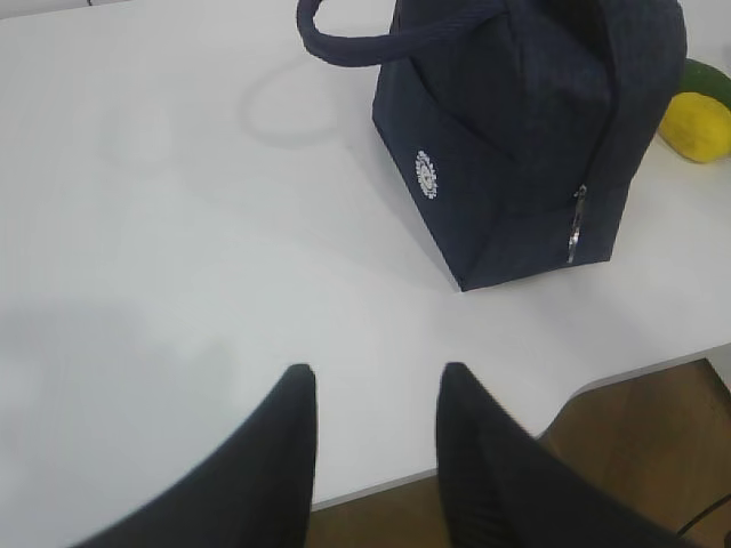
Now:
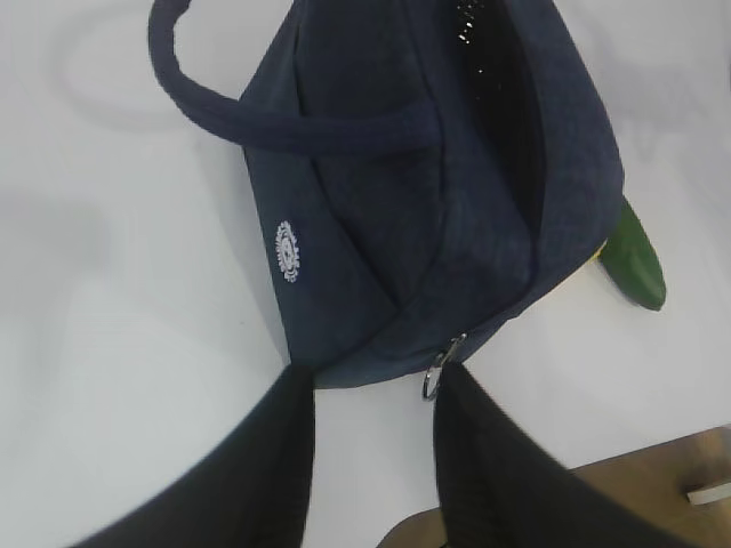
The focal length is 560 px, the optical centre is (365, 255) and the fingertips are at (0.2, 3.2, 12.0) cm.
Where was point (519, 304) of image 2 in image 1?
[615, 132]
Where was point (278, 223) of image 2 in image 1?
[415, 157]
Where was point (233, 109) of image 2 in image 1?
[353, 44]
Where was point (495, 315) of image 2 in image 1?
[598, 150]
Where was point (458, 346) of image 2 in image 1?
[584, 202]
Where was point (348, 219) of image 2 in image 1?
[462, 115]
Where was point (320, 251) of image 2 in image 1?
[448, 154]
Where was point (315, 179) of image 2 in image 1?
[431, 97]
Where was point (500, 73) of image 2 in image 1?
out of view
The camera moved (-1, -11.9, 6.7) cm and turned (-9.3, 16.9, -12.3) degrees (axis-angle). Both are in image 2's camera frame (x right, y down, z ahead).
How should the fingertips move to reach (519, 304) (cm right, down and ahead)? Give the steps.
Same point in image 1: (615, 132)
Lens distortion: small
Corrected for the turn = (615, 132) rotated by (9.3, -16.9, 12.3) degrees = (471, 86)
Shift in y = 86 - 304 = -218 px
Pixels from centre = 86 - 255 = -169 px
Depth = (focal length × move down - pixels from centre × move ahead) / shift = (560 × (-11.9) - (-169) × 6.7) / (-218) = (-6664 - (-1132.3)) / (-218) = -5531.7 / (-218) = 25.4 cm
Right of the camera = (x - centre x) × depth / focal length = (519 - 365) × 25.4 / 560 = 7.0 cm
Down from the camera = (y - centre y) × depth / focal length = (304 - 255) × 25.4 / 560 = 2.2 cm
Offset = (right, down, depth) - fingertips = (7.0, 2.2, 25.4) - (0.2, 3.2, 12.0) = (6.8, -1.0, 13.4) cm
Between the fingers? no
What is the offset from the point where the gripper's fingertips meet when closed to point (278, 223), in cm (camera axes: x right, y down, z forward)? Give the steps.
Same point in image 1: (415, 157)
Lens distortion: small
Corrected for the turn = (415, 157) rotated by (9.3, -16.9, 12.3) degrees = (279, 54)
Shift in y = 54 - 223 = -169 px
Pixels from centre = 54 - 255 = -201 px
Depth = (focal length × move down - pixels from centre × move ahead) / shift = (560 × (-11.9) - (-201) × 6.7) / (-169) = (-6664 - (-1346.7)) / (-169) = -5317.3 / (-169) = 31.5 cm
Right of the camera = (x - centre x) × depth / focal length = (278 - 365) × 31.5 / 560 = -4.9 cm
Down from the camera = (y - centre y) × depth / focal length = (223 - 255) × 31.5 / 560 = -1.8 cm
Offset = (right, down, depth) - fingertips = (-4.9, -1.8, 31.5) - (0.2, 3.2, 12.0) = (-5.1, -5.0, 19.5) cm
Between the fingers? no
